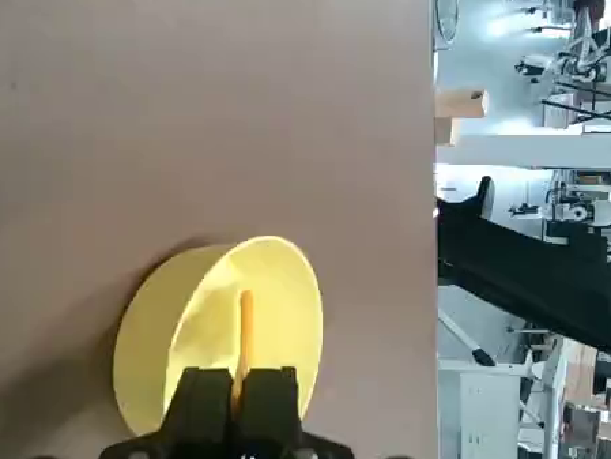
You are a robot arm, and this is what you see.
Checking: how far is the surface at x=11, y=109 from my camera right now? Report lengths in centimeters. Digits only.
18

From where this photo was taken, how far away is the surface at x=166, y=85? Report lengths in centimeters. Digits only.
24

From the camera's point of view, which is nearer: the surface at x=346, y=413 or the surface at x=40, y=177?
surface at x=40, y=177

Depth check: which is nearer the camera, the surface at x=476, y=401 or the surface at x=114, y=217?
surface at x=114, y=217

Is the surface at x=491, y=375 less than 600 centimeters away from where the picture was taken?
Yes.

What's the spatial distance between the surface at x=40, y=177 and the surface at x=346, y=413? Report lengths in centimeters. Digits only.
33

